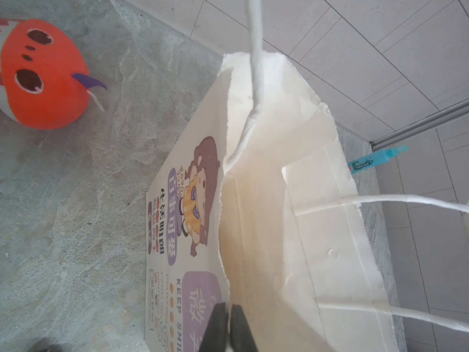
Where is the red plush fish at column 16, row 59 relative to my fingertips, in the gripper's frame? 0.223 metres to the left, 0.112 metres up, 0.203 metres forward
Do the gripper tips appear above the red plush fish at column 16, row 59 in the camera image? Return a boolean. False
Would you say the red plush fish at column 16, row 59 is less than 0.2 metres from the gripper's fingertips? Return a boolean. False
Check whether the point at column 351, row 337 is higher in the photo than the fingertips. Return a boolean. False
